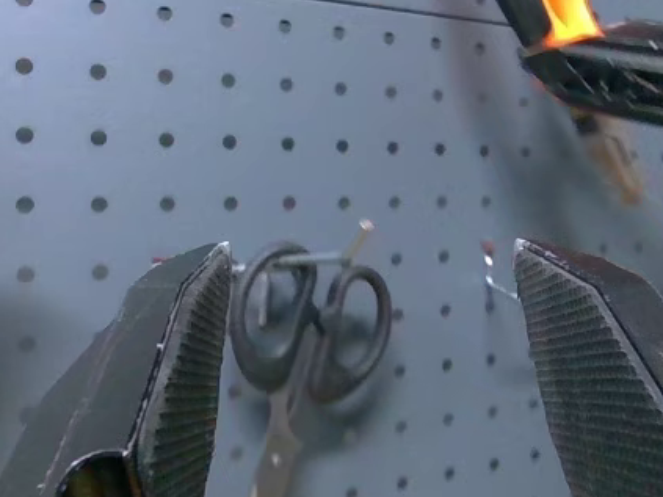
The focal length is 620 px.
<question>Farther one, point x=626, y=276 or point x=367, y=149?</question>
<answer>Point x=367, y=149</answer>
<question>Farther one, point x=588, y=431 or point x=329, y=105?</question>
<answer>Point x=329, y=105</answer>
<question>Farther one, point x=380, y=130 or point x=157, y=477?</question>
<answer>Point x=380, y=130</answer>
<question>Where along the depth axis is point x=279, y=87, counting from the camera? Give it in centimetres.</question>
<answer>~26.0 centimetres</answer>
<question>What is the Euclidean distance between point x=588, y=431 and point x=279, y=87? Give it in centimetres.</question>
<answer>~20.8 centimetres</answer>
